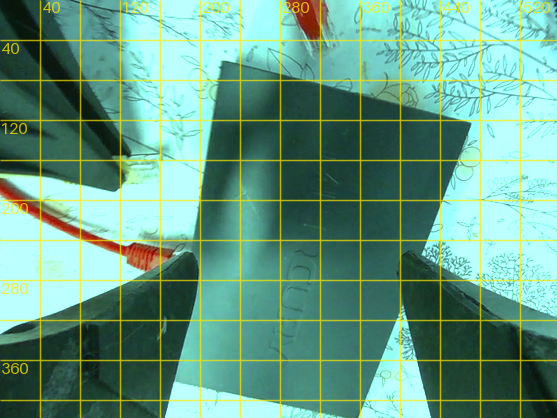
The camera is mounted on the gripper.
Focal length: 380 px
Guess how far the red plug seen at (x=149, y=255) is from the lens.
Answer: 186 mm
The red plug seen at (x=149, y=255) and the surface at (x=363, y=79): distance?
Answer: 129 mm
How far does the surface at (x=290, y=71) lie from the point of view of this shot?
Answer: 165 mm
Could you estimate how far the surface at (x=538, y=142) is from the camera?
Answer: 165 mm
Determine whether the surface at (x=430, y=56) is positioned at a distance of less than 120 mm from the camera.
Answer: no
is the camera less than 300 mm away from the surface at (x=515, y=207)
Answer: yes
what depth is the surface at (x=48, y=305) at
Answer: 216 mm
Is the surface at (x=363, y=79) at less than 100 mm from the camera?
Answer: no
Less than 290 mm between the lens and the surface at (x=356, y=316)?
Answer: yes
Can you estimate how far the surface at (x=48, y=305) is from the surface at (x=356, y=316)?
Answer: 171 mm
